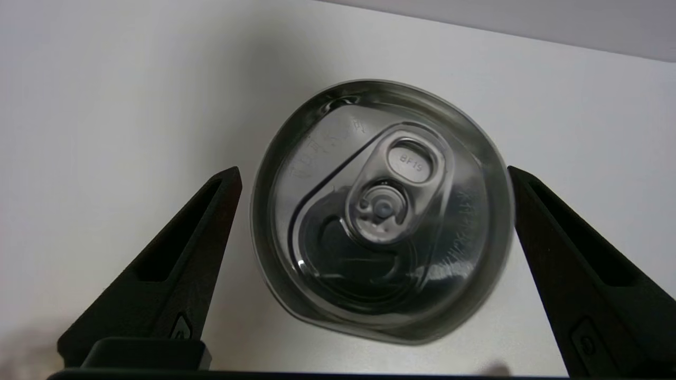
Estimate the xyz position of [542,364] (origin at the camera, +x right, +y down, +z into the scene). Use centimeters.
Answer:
(12.8, 11.0, 21.6)

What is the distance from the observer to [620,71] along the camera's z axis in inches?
9.52

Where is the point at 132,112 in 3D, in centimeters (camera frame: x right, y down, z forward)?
(-13.8, -5.3, 22.6)

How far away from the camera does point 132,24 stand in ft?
0.765

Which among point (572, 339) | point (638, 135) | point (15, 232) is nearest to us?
point (572, 339)

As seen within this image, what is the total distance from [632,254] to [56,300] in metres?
0.374

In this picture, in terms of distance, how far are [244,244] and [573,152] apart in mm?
230

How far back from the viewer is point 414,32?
0.786 ft

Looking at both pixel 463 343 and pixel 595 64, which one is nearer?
pixel 463 343

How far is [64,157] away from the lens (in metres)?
0.221

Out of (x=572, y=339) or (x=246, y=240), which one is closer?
(x=572, y=339)

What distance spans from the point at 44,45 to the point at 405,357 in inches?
12.44

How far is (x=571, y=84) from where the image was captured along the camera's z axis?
240 millimetres

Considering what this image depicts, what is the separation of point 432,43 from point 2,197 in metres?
0.302

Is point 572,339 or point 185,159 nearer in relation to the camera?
point 572,339

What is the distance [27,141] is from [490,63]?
1.041 ft

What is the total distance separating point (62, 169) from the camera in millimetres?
220

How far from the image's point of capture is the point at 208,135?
0.226 metres

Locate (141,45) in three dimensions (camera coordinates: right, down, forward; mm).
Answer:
(-136, -100, 232)

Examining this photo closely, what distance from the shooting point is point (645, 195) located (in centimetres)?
23.2

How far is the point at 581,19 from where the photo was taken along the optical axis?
0.706 ft

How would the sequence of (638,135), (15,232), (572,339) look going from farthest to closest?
(638,135) → (15,232) → (572,339)

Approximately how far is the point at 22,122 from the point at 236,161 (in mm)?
145
